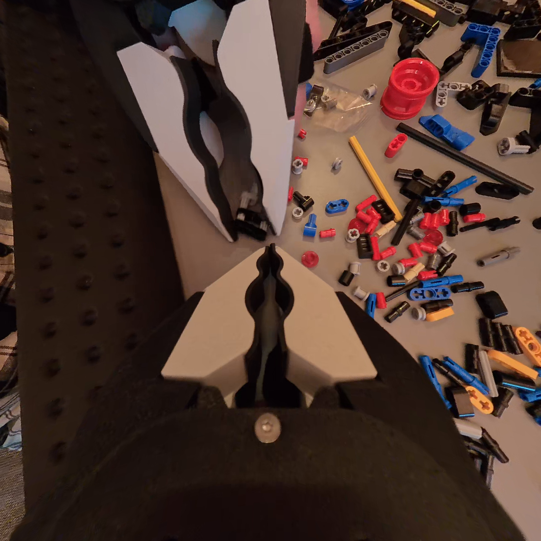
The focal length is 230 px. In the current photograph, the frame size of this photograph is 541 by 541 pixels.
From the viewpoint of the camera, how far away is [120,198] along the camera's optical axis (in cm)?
15.3

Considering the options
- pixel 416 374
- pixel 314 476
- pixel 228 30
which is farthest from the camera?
pixel 228 30

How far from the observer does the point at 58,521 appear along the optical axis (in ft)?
0.124

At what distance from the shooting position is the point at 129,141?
0.168 m

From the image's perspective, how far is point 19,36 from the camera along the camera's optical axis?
193 millimetres

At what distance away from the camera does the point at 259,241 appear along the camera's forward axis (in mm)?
158

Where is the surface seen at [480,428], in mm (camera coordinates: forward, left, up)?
(118, -109, -82)

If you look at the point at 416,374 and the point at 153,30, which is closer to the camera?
the point at 416,374

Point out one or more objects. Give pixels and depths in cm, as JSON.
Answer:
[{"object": "grey table", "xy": [322, 181], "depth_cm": 16.5}, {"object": "assembly", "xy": [250, 221], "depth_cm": 15.6}, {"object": "red wheel", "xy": [410, 88], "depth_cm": 16.4}, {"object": "blue L-beam", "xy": [483, 43], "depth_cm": 17.4}, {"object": "yellow axle", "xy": [373, 179], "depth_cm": 15.8}, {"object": "long black axle", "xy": [465, 157], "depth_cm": 15.4}]

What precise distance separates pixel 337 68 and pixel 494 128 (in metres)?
0.124

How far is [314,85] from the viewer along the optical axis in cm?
17.4

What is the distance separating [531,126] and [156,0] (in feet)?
0.780

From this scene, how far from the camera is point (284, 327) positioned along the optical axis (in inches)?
3.13

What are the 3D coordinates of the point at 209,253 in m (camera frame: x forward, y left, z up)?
(0.159, 0.043, 0.012)

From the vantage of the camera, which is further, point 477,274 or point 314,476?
point 477,274

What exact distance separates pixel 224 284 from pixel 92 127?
0.561 feet

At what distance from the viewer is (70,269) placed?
14.3cm

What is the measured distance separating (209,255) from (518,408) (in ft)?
0.658
